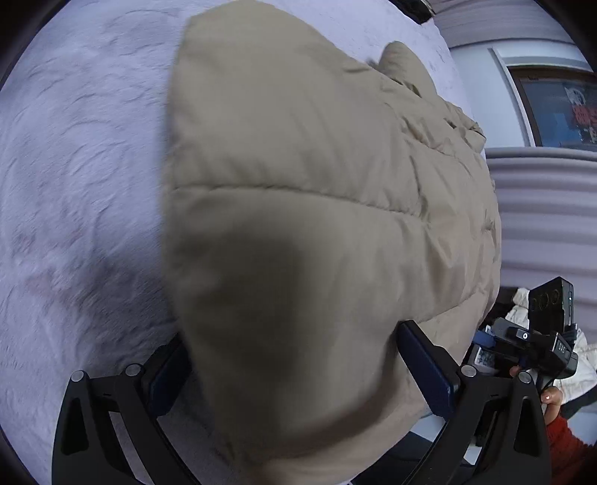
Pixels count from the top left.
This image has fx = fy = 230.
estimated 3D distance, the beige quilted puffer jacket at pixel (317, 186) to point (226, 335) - 5.1 cm
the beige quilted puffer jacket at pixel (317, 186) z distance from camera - 6.6 cm
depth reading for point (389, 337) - 9.5 cm
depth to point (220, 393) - 6.5 cm
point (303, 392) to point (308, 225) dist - 5.5 cm
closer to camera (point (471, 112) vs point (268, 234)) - Point (268, 234)
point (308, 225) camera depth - 6.2 cm
